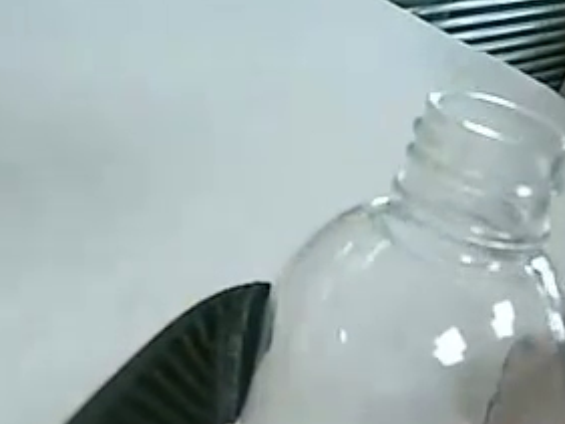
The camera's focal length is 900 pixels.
depth reading for the bottle at pixel (429, 268) (inches) ... 4.5
closer to camera (the point at (99, 294) vs the point at (288, 207)) ... point at (99, 294)
distance from camera to the point at (85, 183) (inches) ... 15.7
